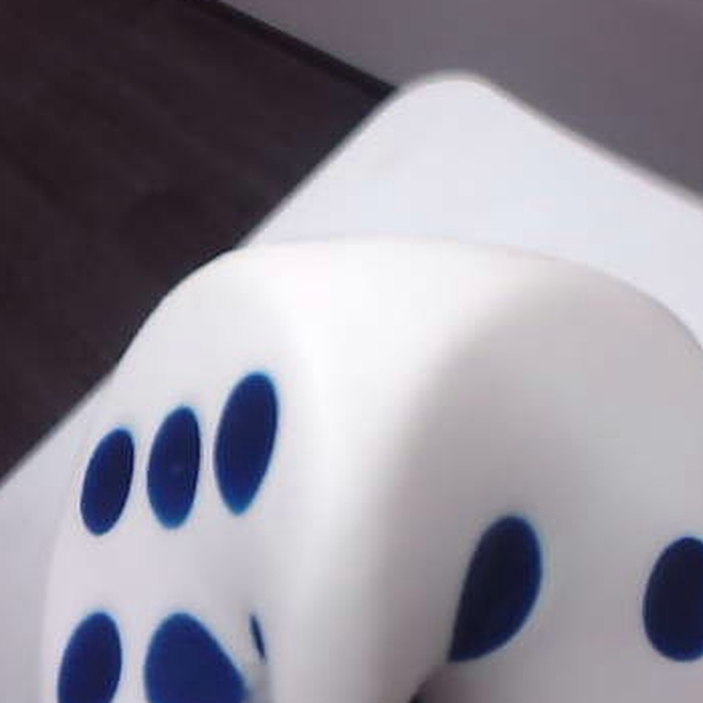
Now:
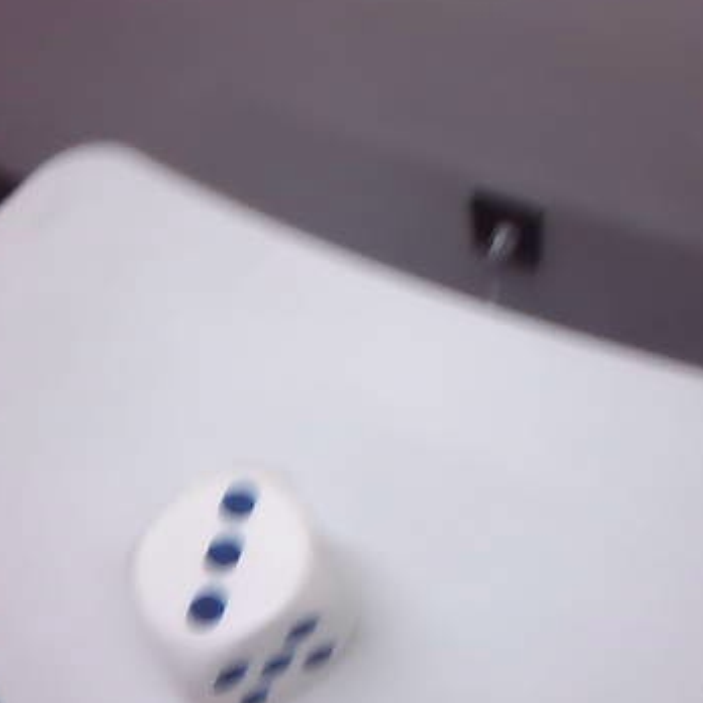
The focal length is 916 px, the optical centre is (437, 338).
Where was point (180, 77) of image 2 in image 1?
out of view
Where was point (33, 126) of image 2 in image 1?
[398, 21]
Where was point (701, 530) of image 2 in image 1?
out of view
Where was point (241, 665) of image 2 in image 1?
out of view
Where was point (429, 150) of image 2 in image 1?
out of view
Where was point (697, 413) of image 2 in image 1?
out of view
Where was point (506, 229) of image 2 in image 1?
out of view
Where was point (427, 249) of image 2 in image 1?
out of view
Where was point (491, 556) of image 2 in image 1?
out of view
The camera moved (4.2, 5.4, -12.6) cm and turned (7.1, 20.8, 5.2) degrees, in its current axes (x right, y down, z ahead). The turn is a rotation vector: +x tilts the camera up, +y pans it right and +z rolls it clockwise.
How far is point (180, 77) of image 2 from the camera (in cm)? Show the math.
In image 1: out of view, so can't triangulate
Depth ≈ 115.9 cm
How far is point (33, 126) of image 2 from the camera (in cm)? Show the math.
In image 1: (398, 21)
Lens distortion: small
With the camera's turn undone = (398, 21) rotated by (-7.1, -20.8, -5.2) degrees = (25, 143)
Disparity in y = 143 - 126 = 17 px
Pixels from centre = 143 - 338 = -195 px
Depth = (focal length × move down - pixels from centre × move ahead) / disparity = (916 × 5.4 - (-195) × (-12.6)) / 17 = (4946.4 - 2457) / 17 = 2489.4 / 17 = 146.4 cm
